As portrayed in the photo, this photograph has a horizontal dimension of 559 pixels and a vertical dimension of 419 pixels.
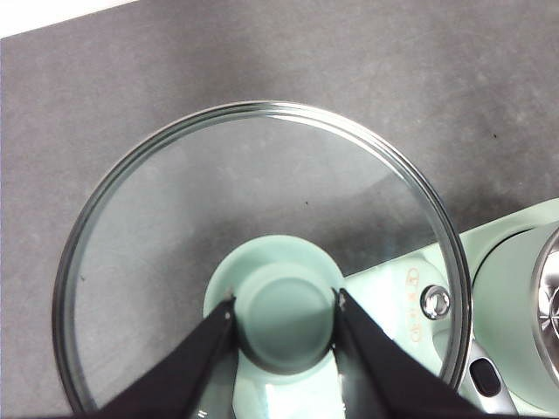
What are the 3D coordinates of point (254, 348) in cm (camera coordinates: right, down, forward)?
(-0.8, 3.7, 10.5)

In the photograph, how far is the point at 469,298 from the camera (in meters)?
0.155

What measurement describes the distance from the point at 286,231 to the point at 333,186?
68 millimetres

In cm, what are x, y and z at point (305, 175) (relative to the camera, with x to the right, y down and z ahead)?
(2.0, -3.6, 41.0)

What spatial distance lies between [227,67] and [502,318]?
362 millimetres

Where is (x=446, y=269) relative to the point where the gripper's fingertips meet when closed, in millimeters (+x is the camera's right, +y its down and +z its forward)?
(62, -6, 32)

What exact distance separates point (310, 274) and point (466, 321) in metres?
0.079

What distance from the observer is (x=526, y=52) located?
0.466 m

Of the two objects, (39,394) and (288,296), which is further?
(39,394)

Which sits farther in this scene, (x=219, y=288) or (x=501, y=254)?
(x=501, y=254)

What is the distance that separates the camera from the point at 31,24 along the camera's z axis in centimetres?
44.4

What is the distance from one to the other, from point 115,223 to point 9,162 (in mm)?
135

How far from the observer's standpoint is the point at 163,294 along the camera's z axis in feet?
1.263

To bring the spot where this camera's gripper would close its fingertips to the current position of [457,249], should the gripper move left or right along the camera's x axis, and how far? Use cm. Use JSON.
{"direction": "right", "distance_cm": 6.7}

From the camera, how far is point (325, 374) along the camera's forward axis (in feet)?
0.550

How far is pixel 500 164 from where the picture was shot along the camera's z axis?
1.418 feet

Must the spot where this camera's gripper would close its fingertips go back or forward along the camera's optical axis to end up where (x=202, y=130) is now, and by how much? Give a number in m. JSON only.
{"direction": "forward", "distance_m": 0.030}

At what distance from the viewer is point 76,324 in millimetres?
145

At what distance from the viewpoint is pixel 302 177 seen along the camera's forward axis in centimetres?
41.0

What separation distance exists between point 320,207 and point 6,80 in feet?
1.198

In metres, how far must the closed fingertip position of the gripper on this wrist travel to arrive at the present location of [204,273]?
0.282

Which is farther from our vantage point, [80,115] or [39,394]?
[80,115]

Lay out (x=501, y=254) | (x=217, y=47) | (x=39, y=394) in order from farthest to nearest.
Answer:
(x=217, y=47)
(x=39, y=394)
(x=501, y=254)

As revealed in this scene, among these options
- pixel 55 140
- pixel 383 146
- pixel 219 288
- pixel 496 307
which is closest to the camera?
pixel 219 288

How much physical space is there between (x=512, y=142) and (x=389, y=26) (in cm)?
19.3

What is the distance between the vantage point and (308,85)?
446 millimetres

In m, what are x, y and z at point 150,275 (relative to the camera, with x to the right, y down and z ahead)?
(-0.132, 0.064, 0.387)
